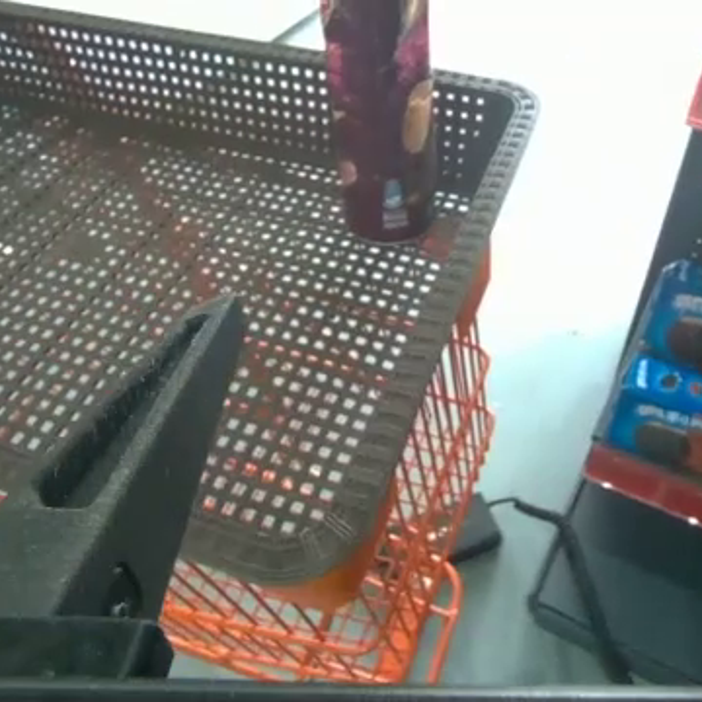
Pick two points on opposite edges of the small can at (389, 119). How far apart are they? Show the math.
Physical size ≈ 6.2 cm
Edge pixels: (332, 123), (433, 117)
Size in pixels = √((433 - 332)² + (123 - 117)²) = 101 px
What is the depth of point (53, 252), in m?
0.425
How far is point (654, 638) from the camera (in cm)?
97.5
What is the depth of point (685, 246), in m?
0.742
